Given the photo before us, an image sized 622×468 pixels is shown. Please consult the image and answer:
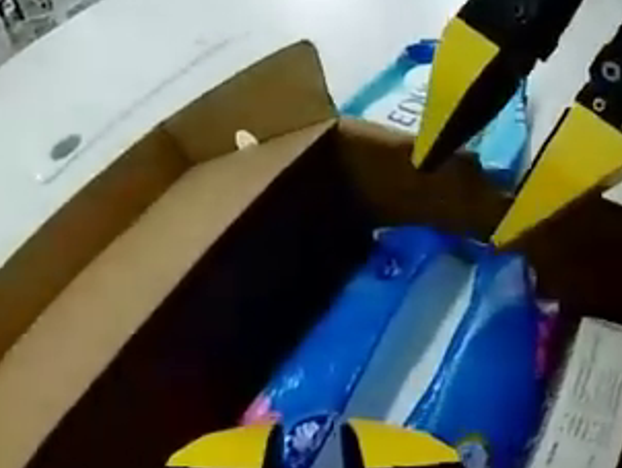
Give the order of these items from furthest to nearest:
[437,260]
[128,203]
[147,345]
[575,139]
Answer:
[128,203]
[437,260]
[147,345]
[575,139]

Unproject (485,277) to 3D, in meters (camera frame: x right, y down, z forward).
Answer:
(0.065, 0.016, 0.153)

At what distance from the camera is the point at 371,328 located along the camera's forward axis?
0.509 ft

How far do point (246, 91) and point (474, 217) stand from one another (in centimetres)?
13.0

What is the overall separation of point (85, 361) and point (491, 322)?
14.0cm

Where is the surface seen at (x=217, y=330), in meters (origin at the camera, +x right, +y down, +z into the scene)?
(-0.034, 0.035, 0.151)

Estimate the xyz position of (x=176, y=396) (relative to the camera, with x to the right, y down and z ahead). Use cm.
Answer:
(-4.8, 5.7, 14.1)

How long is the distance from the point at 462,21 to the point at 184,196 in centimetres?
17.7

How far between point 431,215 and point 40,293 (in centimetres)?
22.7

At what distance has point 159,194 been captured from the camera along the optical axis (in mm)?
282

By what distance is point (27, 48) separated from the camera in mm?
743

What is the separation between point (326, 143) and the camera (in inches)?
6.91

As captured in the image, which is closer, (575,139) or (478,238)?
(575,139)

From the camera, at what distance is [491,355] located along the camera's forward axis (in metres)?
0.134

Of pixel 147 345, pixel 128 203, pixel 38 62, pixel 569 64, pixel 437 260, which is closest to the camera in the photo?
pixel 147 345

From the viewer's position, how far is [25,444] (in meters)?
0.106

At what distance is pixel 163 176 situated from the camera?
28.5 cm

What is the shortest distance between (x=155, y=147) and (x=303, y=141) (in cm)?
14.6

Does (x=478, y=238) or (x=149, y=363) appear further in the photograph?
(x=478, y=238)

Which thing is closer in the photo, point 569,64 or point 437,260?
point 437,260

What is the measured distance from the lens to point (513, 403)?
12.6 cm

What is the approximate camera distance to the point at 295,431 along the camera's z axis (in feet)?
0.443

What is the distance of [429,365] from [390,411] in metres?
0.020
